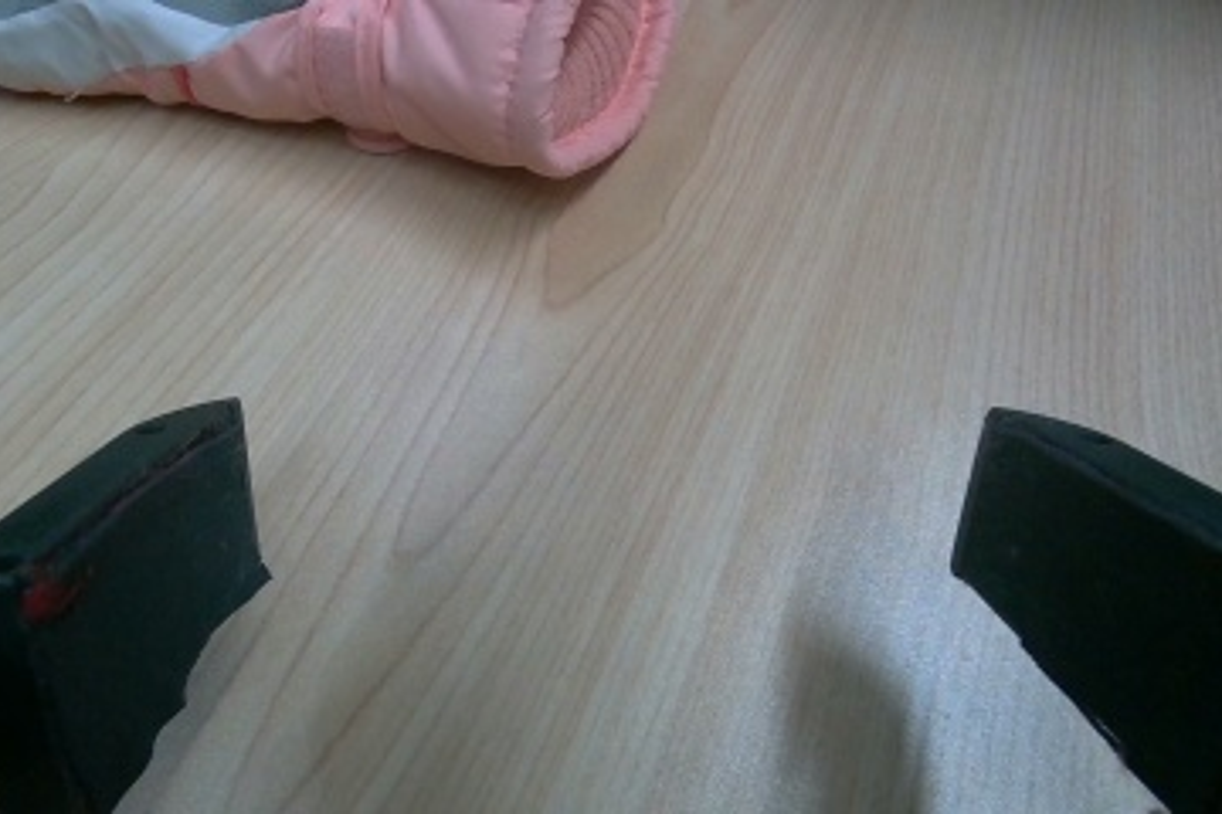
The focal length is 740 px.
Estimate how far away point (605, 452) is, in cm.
12.8
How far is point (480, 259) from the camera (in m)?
0.157
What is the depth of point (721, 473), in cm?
12.5
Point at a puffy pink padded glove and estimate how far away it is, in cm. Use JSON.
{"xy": [507, 83], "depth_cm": 14.0}
